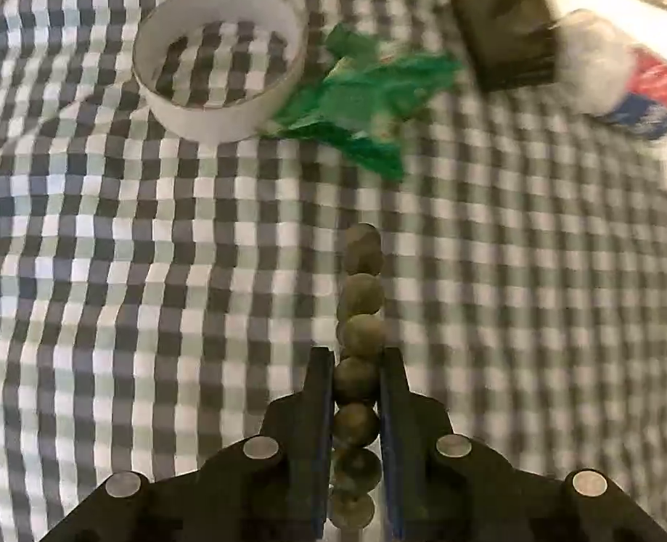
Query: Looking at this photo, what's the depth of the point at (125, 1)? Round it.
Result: Its depth is about 21 centimeters.
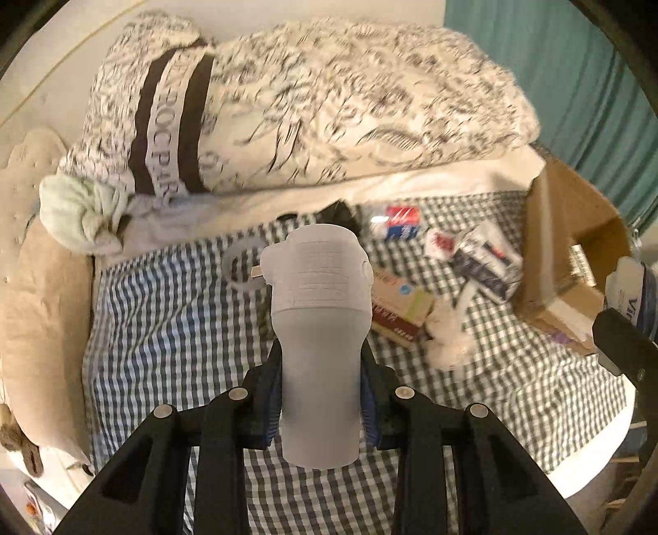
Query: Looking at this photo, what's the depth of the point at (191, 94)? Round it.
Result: Its depth is about 28 centimeters.
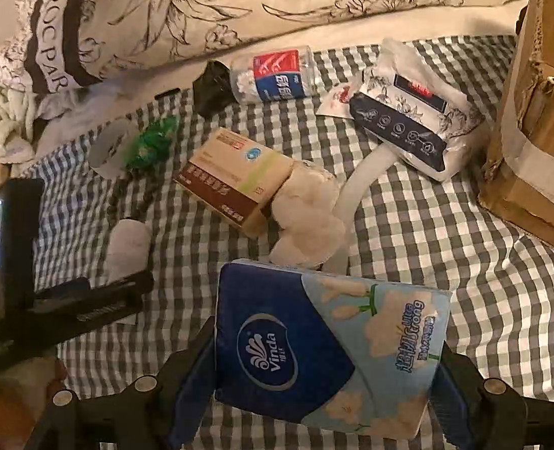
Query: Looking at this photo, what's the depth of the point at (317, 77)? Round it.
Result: Its depth is about 32 centimeters.
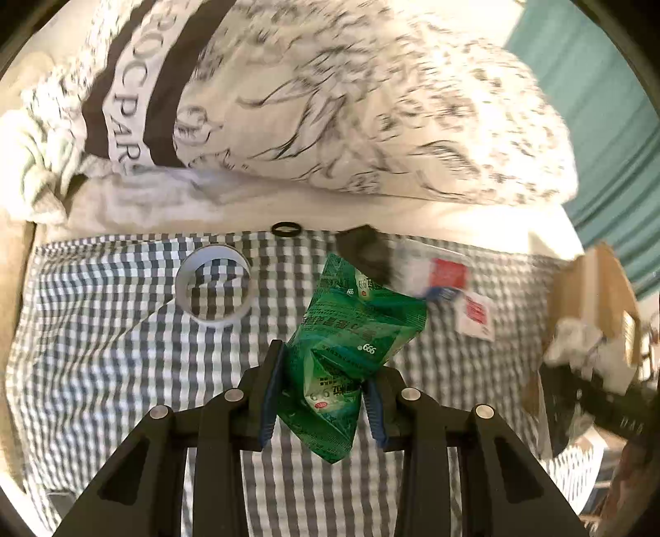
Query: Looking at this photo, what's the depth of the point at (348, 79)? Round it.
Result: Its depth is about 21 centimeters.
